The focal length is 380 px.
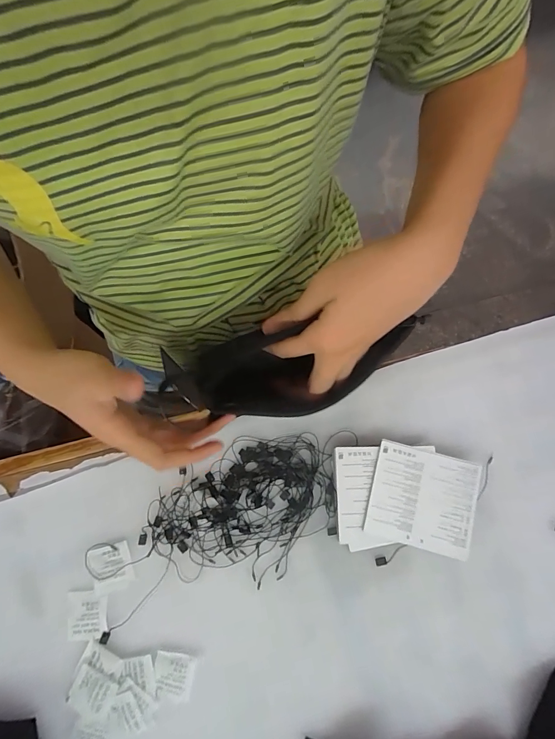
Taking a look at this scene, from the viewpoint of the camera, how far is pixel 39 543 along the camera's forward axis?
0.39 metres

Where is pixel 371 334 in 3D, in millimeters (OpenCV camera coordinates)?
(67, -25, 267)

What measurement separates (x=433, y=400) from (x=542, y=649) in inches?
9.81

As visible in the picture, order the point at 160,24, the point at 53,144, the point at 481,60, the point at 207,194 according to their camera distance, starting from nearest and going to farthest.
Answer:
1. the point at 160,24
2. the point at 53,144
3. the point at 207,194
4. the point at 481,60

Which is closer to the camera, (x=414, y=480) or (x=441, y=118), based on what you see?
(x=441, y=118)

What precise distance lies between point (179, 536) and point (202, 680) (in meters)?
0.13

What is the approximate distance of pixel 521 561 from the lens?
37.5cm

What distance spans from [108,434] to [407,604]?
0.32 metres

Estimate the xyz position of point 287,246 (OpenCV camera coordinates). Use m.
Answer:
(0.008, -0.099, 0.306)

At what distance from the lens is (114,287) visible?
0.33 metres

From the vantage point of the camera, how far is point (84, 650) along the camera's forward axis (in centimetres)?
36.0

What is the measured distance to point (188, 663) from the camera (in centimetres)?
35.6

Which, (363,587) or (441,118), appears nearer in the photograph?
(441,118)

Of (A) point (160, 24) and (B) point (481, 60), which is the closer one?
(A) point (160, 24)

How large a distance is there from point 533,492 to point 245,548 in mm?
301

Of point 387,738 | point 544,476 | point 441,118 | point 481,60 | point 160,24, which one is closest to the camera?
point 160,24

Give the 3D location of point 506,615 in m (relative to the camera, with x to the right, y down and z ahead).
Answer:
(0.220, 0.236, 0.363)

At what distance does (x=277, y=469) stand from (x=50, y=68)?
339mm

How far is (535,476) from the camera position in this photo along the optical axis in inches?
15.49

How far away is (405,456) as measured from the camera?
37.7 centimetres

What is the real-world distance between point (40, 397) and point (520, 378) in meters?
0.46

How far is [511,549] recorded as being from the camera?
14.85 inches

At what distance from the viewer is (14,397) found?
586 millimetres
